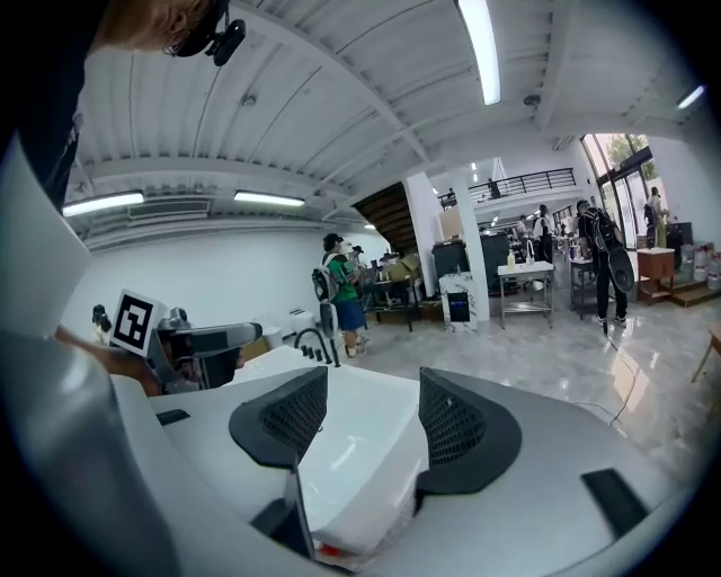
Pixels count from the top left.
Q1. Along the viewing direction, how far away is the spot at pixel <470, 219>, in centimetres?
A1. about 225 centimetres

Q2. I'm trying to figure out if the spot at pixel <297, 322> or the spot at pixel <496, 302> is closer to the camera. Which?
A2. the spot at pixel <496, 302>

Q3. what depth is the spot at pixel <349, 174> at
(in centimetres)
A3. about 277 centimetres

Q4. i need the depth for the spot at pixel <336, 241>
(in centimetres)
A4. about 200 centimetres

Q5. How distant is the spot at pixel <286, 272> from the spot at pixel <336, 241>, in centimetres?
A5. about 235 centimetres

